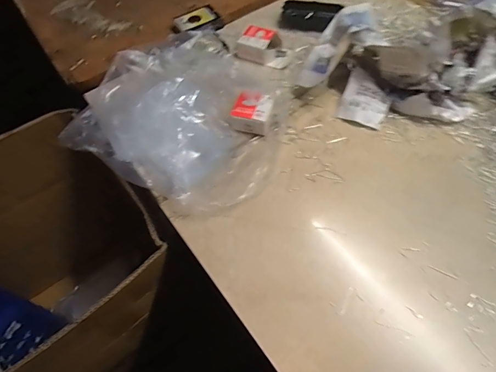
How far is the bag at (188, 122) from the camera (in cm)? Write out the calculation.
Edges: (106, 70), (274, 164)
True size ≈ 28.3 cm
Apparent size = √((274 − 106)² + (164 − 70)²) = 193 px
Focal length ≈ 340 px
Depth = focal length × true size / apparent size = 340 × 28.3 / 193 = 49.9 cm
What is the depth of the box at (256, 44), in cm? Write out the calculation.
Edges: (263, 27), (247, 60)
True size ≈ 6.3 cm
Apparent size = √((263 − 247)² + (60 − 27)²) = 37 px
Depth = focal length × true size / apparent size = 340 × 6.3 / 37 = 57.9 cm
